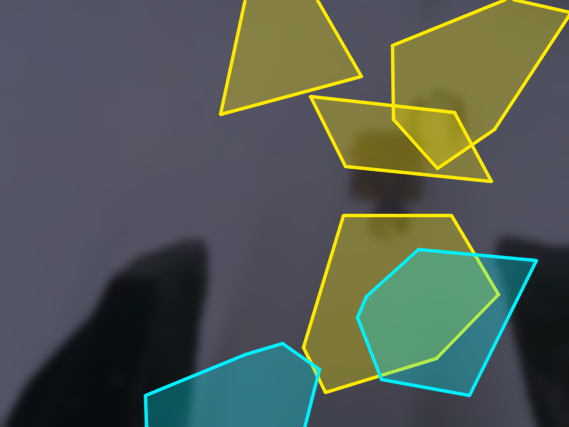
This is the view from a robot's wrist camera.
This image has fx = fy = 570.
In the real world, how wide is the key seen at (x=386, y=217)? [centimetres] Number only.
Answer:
1.2
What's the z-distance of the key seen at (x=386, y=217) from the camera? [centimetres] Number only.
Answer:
19.0
